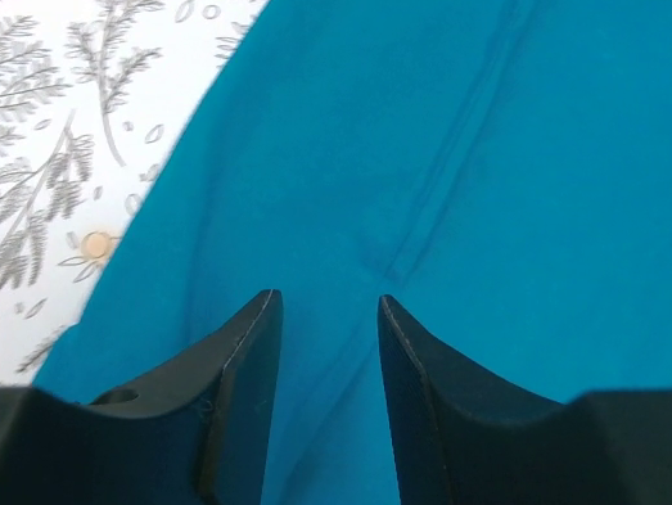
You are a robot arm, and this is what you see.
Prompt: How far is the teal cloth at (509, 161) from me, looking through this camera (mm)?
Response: Around 219 mm.

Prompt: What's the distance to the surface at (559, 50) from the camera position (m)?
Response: Maybe 0.228 m.

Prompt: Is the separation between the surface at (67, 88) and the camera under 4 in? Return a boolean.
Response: false

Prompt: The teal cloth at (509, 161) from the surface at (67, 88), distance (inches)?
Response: It's about 7.4 in.

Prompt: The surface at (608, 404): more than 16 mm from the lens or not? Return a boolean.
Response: true

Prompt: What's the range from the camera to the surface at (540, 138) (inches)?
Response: It's about 8.7 in away.

